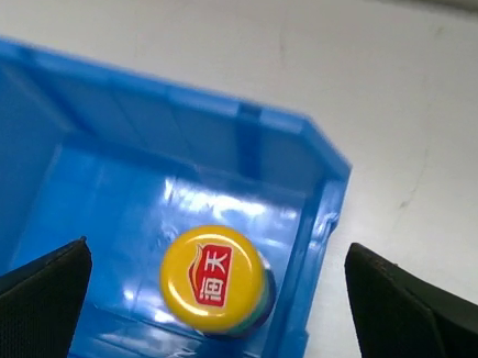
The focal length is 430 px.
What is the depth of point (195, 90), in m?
0.236
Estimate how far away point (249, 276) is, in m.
0.130
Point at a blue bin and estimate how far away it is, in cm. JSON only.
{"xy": [54, 148], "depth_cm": 34.4}
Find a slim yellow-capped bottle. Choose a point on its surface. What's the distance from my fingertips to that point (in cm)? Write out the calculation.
Where the fingertips would meet: pixel (216, 253), depth ≈ 14.9 cm
Slim yellow-capped bottle: pixel (218, 289), depth ≈ 12.9 cm
Forward = object depth - fingertip depth = 12.9 - 14.9 = -2.0 cm
Right of the fingertips ≈ 0.1 cm
Down from the fingertips ≈ 0.9 cm
Total distance = √(forward² + right² + down²) = √((-2.0)² + 0.1² + 0.9²) = 2.2 cm
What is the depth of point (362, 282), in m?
0.131
